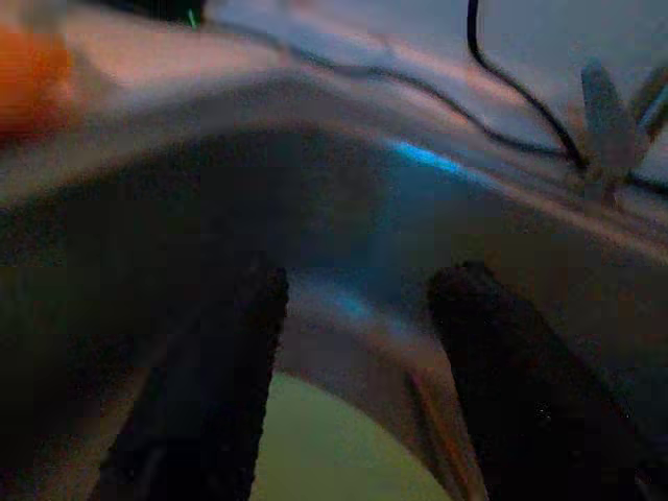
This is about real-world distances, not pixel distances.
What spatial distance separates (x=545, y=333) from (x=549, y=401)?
0.045 ft

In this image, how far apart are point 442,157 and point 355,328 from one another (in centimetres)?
15.9

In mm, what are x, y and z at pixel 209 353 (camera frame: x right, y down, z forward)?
(-19, 17, 65)

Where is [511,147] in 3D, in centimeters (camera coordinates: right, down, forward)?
(14.4, -7.9, 33.8)

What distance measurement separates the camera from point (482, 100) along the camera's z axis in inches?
13.70

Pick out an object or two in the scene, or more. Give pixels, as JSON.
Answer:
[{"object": "green plate", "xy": [334, 449]}]

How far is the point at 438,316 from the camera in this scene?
99 mm

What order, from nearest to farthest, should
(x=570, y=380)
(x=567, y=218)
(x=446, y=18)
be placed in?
1. (x=570, y=380)
2. (x=567, y=218)
3. (x=446, y=18)

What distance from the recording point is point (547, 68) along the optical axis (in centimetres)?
32.0

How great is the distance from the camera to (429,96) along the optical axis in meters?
0.368

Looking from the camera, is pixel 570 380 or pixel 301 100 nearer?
pixel 570 380

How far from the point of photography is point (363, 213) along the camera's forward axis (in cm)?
33.5

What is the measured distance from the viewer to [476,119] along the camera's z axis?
1.163 ft

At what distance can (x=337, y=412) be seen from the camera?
0.939ft

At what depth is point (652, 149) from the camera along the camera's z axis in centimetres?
32.2

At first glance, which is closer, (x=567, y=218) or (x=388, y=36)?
(x=567, y=218)

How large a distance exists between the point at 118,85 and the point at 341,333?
249mm
